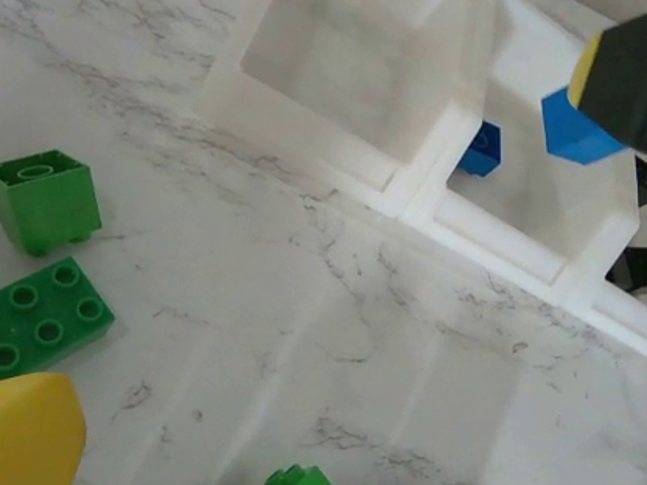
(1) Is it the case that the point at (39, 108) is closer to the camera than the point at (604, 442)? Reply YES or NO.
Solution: YES
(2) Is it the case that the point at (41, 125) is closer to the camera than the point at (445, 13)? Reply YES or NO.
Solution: YES
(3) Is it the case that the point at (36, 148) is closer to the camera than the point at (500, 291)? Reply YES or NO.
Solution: YES
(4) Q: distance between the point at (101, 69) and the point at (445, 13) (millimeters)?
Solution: 217mm
